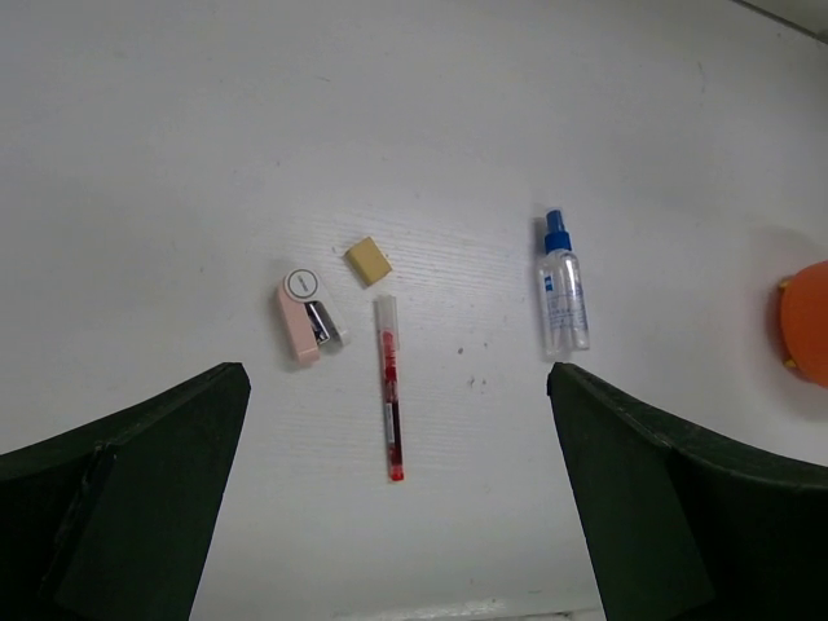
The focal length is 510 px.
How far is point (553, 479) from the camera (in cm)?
42.7
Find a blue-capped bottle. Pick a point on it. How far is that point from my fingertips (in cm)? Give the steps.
Where the fingertips would meet: at (397, 373), depth ≈ 14.9 cm
Blue-capped bottle: at (559, 272), depth ≈ 44.2 cm
Ahead = object depth − fingertip depth = 44.2 − 14.9 = 29.3 cm
Right of the fingertips ≈ 13.0 cm
Down from the fingertips ≈ -5.6 cm
Total distance = √(ahead² + right² + down²) = √(29.3² + 13.0² + (-5.6)²) = 32.5 cm
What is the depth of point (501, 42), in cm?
49.1
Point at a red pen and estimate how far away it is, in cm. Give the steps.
Pixel: (386, 303)
Opposite edges: (385, 295), (399, 480)
Size in the image = √((399 − 385)² + (480 − 295)²) = 186 px
Actual size ≈ 14.0 cm
Depth = focal length × actual size ÷ size in the image = 510 × 14.0 ÷ 186 = 38.4 cm
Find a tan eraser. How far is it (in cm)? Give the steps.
Pixel: (369, 261)
Opposite edges: (356, 244), (381, 279)
Size in the image = √((381 − 356)² + (279 − 244)²) = 43 px
Actual size ≈ 3.3 cm
Depth = focal length × actual size ÷ size in the image = 510 × 3.3 ÷ 43 = 39.1 cm
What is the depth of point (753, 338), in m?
0.544
